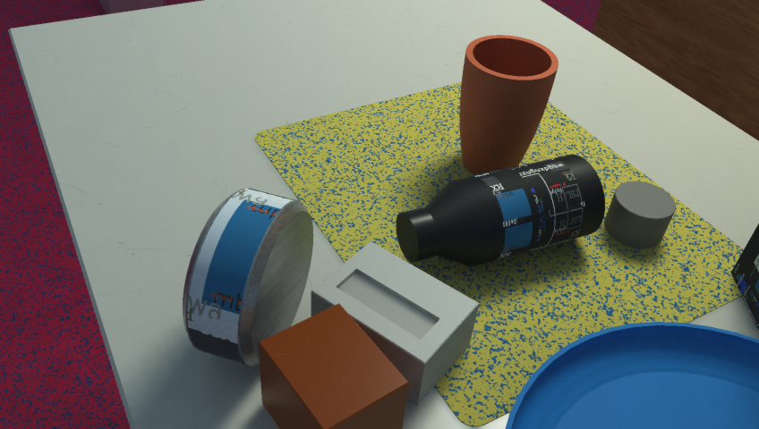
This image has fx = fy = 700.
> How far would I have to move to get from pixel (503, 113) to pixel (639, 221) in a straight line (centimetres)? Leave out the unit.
10.9
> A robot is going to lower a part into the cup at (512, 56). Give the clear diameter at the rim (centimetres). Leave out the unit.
5.1
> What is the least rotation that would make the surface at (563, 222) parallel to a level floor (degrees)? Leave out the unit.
76
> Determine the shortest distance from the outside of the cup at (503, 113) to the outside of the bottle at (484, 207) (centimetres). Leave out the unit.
2.5
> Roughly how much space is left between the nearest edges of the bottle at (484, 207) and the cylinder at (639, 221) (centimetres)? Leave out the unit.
2.1
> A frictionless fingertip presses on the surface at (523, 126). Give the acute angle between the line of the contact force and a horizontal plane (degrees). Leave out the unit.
5
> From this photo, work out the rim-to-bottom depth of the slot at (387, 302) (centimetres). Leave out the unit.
0.3
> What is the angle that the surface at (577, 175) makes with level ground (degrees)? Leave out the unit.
18
